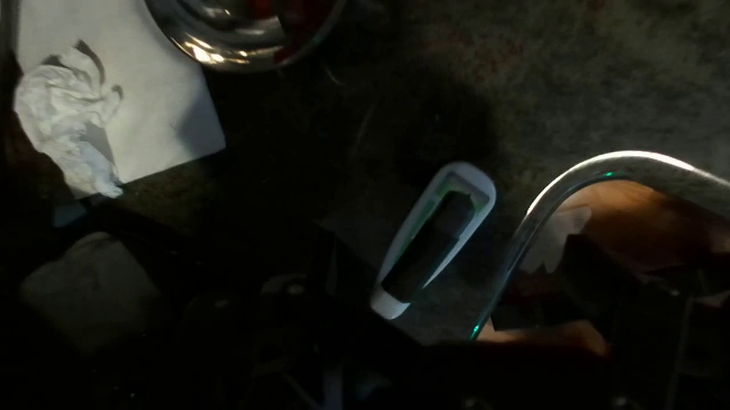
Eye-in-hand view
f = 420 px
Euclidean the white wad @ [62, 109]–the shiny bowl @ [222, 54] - 16.0 centimetres
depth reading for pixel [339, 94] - 28.6 centimetres
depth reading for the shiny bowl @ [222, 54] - 23.4 centimetres
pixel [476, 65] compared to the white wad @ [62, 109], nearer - Pixel [476, 65]
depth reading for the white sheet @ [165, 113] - 31.4 centimetres
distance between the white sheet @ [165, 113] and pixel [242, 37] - 11.1 centimetres
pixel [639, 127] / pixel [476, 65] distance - 10.3 centimetres
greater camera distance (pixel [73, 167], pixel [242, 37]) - Pixel [73, 167]
